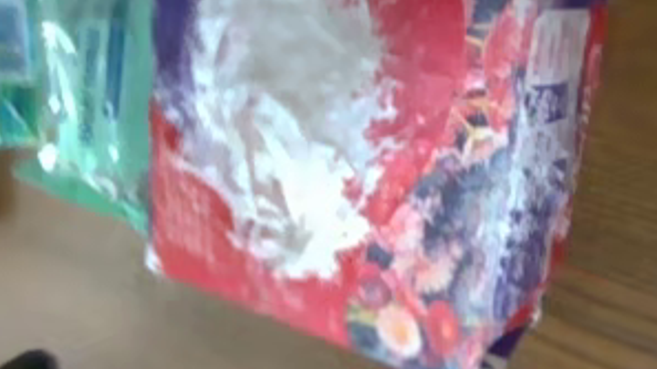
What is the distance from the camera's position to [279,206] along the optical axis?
0.189 metres

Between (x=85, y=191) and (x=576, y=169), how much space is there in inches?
6.89

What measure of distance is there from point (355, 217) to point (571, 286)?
0.079m

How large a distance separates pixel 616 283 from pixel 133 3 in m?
0.172

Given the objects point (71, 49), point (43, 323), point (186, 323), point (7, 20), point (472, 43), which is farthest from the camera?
point (43, 323)

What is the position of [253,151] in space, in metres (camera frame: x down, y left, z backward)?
(-0.009, 0.019, -0.189)

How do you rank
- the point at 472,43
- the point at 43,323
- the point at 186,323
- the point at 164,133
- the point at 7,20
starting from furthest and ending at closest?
1. the point at 43,323
2. the point at 186,323
3. the point at 7,20
4. the point at 164,133
5. the point at 472,43

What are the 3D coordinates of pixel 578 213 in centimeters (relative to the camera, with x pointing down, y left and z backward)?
(0.8, -7.3, -20.5)

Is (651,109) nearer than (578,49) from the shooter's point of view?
No

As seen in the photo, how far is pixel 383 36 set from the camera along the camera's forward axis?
159 mm

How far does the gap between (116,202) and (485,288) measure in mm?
146

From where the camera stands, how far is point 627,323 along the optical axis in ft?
0.673

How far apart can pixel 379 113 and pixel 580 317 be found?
99mm

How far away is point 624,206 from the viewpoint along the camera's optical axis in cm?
19.7

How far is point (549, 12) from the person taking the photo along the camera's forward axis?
145mm

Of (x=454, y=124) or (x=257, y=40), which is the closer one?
(x=454, y=124)

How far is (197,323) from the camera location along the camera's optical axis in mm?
318

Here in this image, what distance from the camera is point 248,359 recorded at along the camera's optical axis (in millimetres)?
305

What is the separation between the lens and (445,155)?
160 millimetres

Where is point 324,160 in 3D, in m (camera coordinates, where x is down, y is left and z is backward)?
(-0.006, 0.001, -0.176)

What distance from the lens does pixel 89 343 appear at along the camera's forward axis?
0.369m

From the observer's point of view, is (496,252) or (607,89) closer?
(496,252)

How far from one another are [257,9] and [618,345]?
14.1 centimetres
